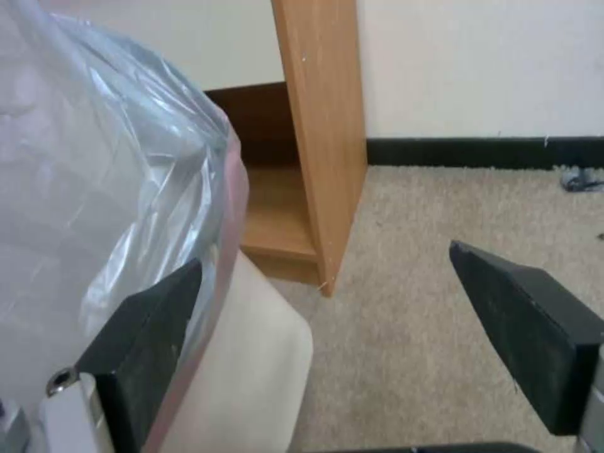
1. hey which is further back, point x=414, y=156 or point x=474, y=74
point x=414, y=156
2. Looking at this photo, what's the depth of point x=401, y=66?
~64.1 cm
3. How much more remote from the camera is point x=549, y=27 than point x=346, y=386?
~8.3 cm
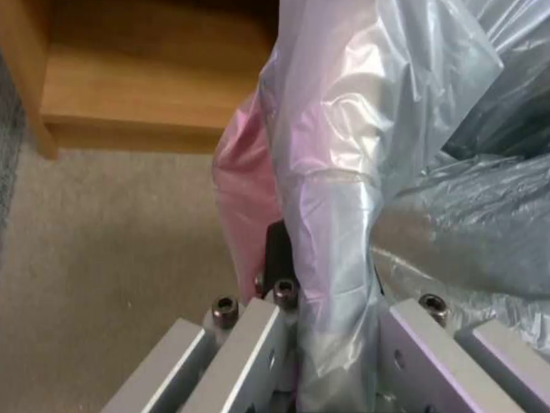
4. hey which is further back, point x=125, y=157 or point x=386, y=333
point x=125, y=157
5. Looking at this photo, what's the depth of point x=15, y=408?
~32.2 cm
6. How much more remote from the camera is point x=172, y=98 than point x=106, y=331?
~7.0 cm
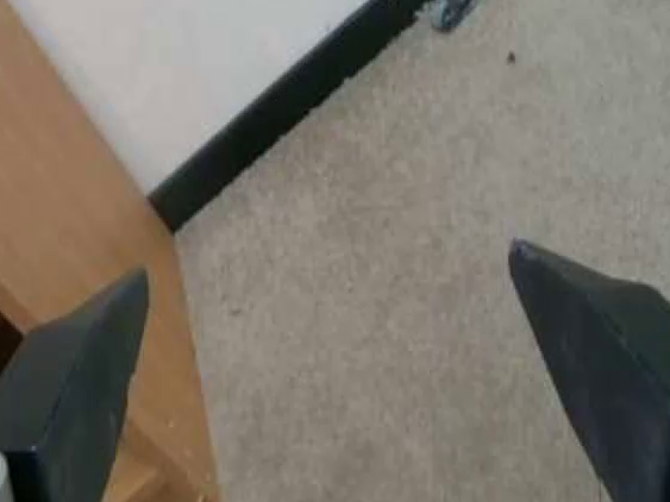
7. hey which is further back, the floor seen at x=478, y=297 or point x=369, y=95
point x=369, y=95
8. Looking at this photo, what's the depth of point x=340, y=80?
~77.3 cm
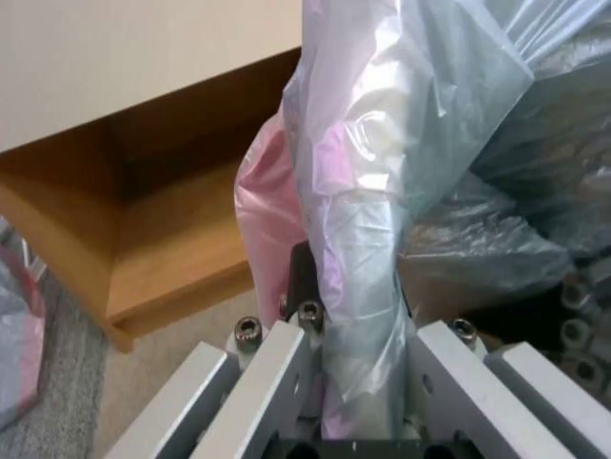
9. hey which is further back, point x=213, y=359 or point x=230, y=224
point x=230, y=224
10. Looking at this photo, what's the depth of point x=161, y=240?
~51.1 cm
